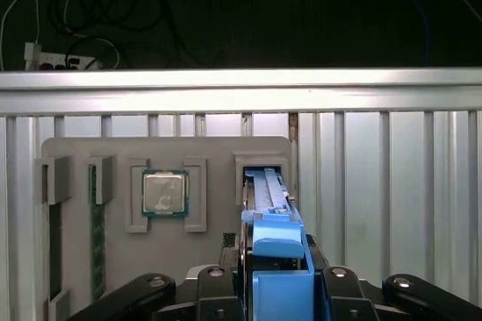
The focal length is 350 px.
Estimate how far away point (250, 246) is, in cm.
12.6
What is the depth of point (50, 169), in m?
0.26
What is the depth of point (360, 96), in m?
0.30
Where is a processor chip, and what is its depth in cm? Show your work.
Pixel: (165, 187)
Edge pixels: (142, 192), (187, 192)
Span in pixels = 187 - 142 = 45 px
Real span ~ 3.6 cm
Depth = focal length * real span / span in pixels = 350 * 3.6 / 45 = 28.0 cm
